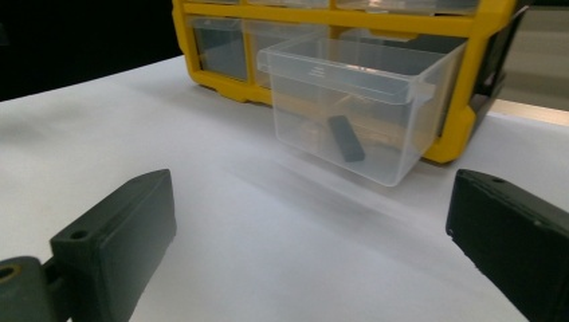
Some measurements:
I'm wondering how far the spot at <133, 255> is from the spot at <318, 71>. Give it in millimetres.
~152 millimetres
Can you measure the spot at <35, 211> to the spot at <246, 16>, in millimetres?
~276 millimetres
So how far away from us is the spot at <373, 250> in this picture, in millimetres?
~185 millimetres
